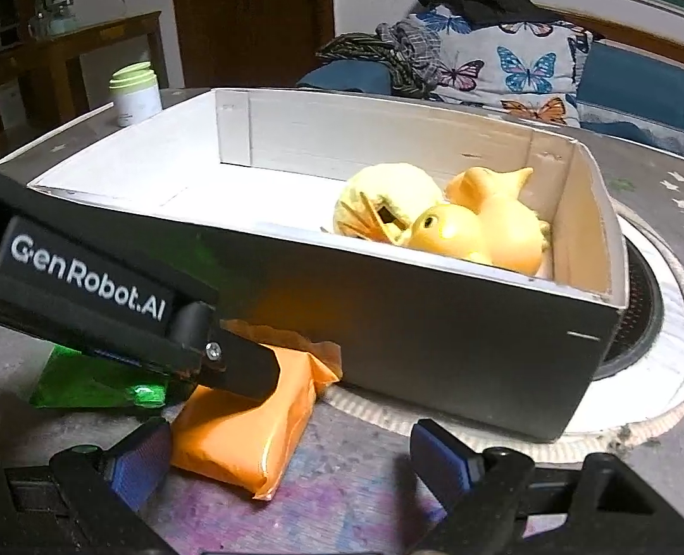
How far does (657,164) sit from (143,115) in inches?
24.52

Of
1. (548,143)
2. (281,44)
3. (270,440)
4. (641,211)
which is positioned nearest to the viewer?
(270,440)

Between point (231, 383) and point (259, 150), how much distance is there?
27.2cm

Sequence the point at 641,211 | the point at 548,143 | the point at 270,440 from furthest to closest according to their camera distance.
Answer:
the point at 641,211
the point at 548,143
the point at 270,440

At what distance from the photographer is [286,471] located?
16.2cm

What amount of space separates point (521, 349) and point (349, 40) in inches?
60.56

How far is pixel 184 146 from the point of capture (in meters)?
0.329

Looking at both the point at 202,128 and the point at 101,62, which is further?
the point at 101,62

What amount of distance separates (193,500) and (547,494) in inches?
4.79

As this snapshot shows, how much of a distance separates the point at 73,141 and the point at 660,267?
632 mm

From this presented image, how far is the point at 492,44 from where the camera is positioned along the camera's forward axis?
1.395 m

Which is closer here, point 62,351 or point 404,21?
point 62,351

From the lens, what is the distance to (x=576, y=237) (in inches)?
8.90

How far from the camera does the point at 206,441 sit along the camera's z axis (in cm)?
14.2

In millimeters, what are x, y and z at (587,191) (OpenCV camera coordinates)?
(131, -47, 223)

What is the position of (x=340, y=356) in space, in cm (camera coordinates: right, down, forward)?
(-0.1, 3.1, 18.4)

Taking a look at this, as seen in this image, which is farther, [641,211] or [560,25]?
[560,25]

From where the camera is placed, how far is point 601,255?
168mm

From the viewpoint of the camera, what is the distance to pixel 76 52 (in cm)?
167.6

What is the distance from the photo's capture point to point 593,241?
0.188 meters

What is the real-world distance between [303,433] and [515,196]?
18.8 centimetres

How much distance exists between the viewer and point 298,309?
17.7 centimetres

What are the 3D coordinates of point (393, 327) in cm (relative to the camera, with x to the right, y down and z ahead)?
(1.8, 1.7, 16.5)
